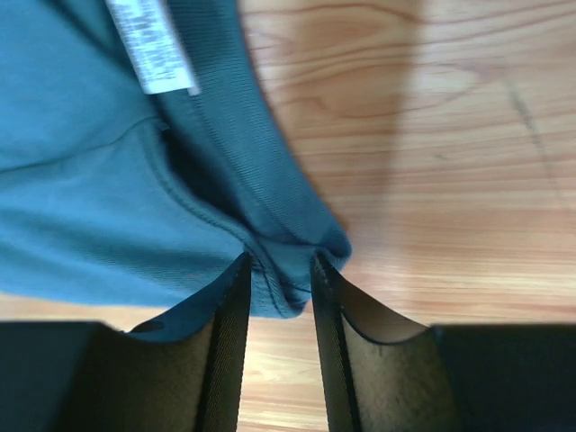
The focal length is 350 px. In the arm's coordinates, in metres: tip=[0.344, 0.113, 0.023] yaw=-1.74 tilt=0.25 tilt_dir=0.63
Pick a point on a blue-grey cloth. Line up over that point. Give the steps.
Blue-grey cloth: pixel (135, 193)
Where the gripper would land: (281, 262)
Offset right in the picture ≈ -0.053 m
Offset up in the picture ≈ 0.036 m
Picture right, in the arm's axes = (cos(yaw), sin(yaw)) = (cos(-1.74), sin(-1.74)) = (-0.168, -0.986)
Picture up, in the arm's axes = (-sin(yaw), cos(yaw)) = (0.986, -0.168)
Move = offset right × picture right + offset up × picture up = -0.053 × (-0.168, -0.986) + 0.036 × (0.986, -0.168) = (0.044, 0.046) m
Goal = tip + move = (0.344, 0.113) + (0.044, 0.046) = (0.388, 0.159) m
Length of the move = √(0.044² + 0.046²) = 0.064 m
Lined up already (within 0.02 m)? 0.064 ≥ 0.02, so no
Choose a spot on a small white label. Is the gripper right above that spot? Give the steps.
Small white label: pixel (142, 22)
Where the gripper would land: (281, 262)
Offset right in the picture ≈ -0.035 m
Offset up in the picture ≈ 0.092 m
Picture right, in the arm's axes = (cos(yaw), sin(yaw)) = (cos(-1.74), sin(-1.74)) = (-0.168, -0.986)
Picture up, in the arm's axes = (-sin(yaw), cos(yaw)) = (0.986, -0.168)
Move = offset right × picture right + offset up × picture up = -0.035 × (-0.168, -0.986) + 0.092 × (0.986, -0.168) = (0.097, 0.019) m
Goal = tip + move = (0.344, 0.113) + (0.097, 0.019) = (0.441, 0.132) m
Length of the move = √(0.097² + 0.019²) = 0.099 m
Lined up (within 0.02 m)? 0.099 ≥ 0.02, so no
